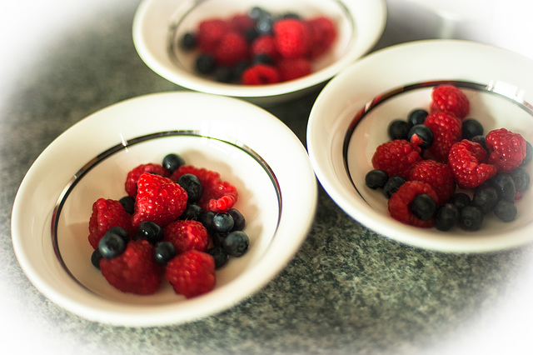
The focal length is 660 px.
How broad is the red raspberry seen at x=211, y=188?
1.8 cm
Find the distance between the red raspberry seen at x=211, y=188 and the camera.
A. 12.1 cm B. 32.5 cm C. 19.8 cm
B
